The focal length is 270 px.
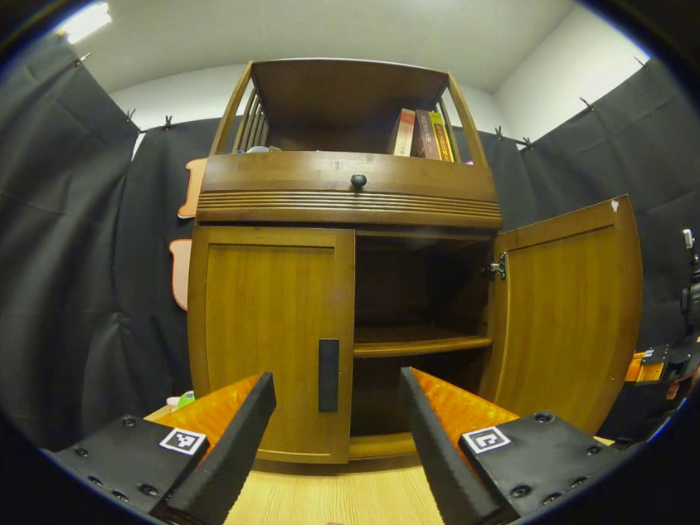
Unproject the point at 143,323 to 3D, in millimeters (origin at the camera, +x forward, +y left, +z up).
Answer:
(811, 827, -292)

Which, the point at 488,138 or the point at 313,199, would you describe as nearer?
the point at 313,199

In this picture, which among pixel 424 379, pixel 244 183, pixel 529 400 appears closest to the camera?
pixel 424 379

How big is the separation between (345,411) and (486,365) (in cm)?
27.9

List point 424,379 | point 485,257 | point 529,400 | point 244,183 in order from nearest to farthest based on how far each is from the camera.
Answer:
point 424,379 → point 529,400 → point 244,183 → point 485,257

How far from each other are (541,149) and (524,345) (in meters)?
1.252

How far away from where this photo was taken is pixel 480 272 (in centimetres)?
49.5

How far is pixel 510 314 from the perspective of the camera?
0.384 m

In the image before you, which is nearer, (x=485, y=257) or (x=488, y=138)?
(x=485, y=257)

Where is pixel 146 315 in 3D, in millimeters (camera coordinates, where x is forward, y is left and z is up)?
(824, 818, -257)

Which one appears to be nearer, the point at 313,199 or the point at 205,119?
the point at 313,199

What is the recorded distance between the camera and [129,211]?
0.809m

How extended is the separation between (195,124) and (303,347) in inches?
50.78

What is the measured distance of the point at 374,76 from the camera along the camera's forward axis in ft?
1.970

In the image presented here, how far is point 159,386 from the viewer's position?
2.605ft

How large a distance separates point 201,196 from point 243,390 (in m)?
0.413

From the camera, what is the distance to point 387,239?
1.478ft

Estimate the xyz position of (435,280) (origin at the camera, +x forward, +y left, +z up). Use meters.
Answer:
(0.740, -0.249, -0.061)

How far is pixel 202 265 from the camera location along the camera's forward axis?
39.1 cm

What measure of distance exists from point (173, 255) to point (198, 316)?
640 mm

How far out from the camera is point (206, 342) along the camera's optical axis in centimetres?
37.6

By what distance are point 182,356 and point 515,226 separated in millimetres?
1552

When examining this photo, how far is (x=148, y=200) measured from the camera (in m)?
0.862
